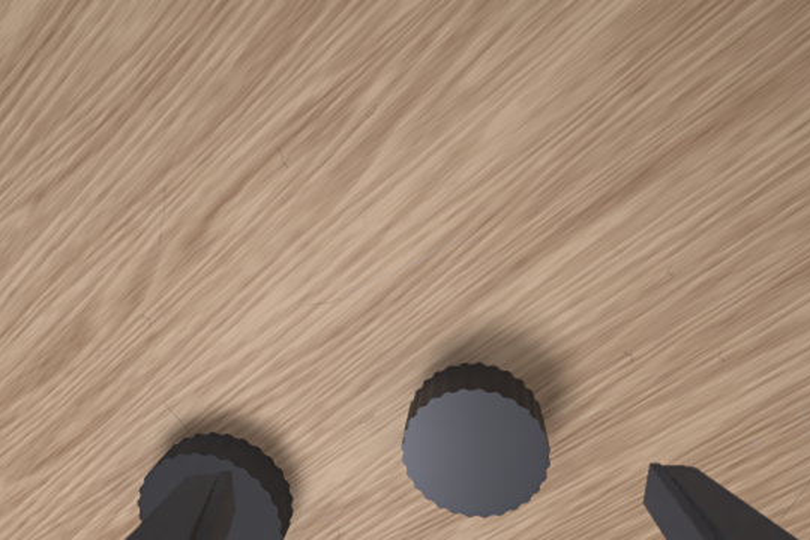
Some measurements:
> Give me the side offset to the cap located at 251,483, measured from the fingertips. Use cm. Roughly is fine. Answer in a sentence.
Relative to the jaws, the side-to-side position of the cap located at 251,483 is 6 centimeters left.
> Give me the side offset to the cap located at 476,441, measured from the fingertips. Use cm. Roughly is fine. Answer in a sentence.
Relative to the jaws, the side-to-side position of the cap located at 476,441 is 2 centimeters right.
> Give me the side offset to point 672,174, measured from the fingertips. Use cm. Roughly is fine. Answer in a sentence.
Relative to the jaws, the side-to-side position of point 672,174 is 8 centimeters right.
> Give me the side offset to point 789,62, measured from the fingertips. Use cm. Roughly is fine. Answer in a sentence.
Relative to the jaws, the side-to-side position of point 789,62 is 11 centimeters right.
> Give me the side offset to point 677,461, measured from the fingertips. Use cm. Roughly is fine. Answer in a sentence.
Relative to the jaws, the side-to-side position of point 677,461 is 9 centimeters right.
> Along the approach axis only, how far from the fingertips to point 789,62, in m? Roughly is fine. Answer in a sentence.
Only counting the approach direction, point 789,62 is forward of the fingertip plane by 0.09 meters.
